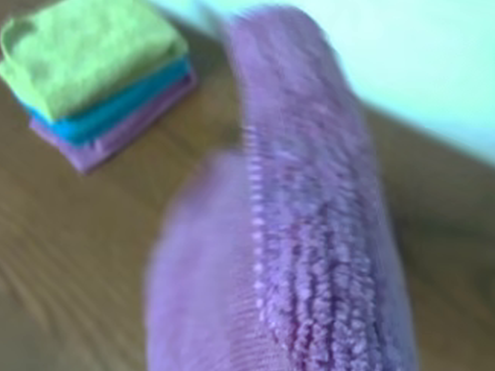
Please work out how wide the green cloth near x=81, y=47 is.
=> Something like 153 mm.
